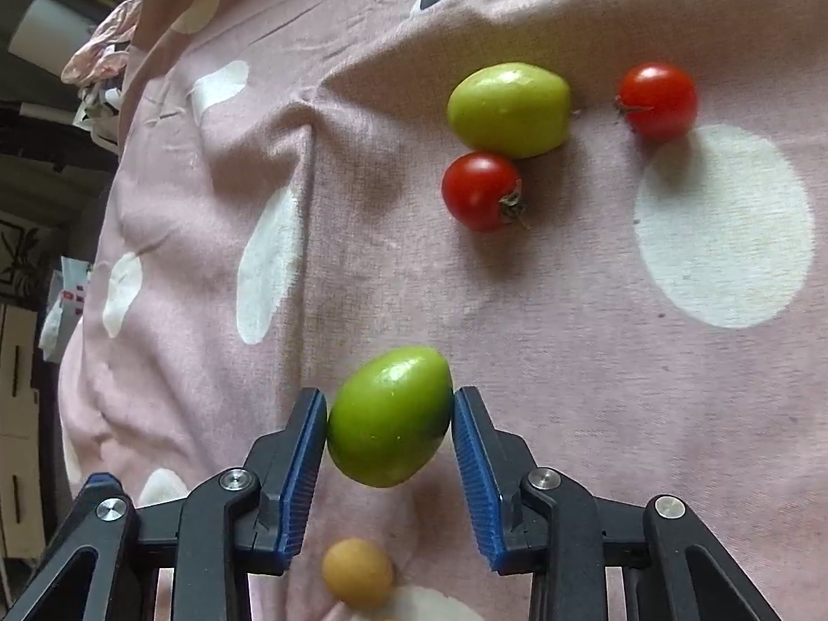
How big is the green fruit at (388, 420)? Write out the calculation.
Real span ≈ 4.4 cm
Edges: (361, 482), (421, 346)
Span in pixels = √((421 − 361)² + (482 − 346)²) = 149 px
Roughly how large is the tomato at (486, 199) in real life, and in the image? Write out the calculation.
Real span ≈ 2.7 cm
Edges: (465, 154), (500, 227)
Span in pixels = √((500 − 465)² + (227 − 154)²) = 81 px
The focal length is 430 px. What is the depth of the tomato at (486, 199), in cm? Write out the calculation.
Depth = focal length × real span / span in pixels = 430 × 2.7 / 81 = 14.3 cm
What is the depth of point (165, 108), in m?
0.34
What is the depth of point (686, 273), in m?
0.11
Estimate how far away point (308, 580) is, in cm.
13.4
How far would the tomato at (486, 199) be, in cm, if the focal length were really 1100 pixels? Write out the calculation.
Depth = focal length × real span / span in pixels = 1100 × 2.7 / 81 = 36.7 cm
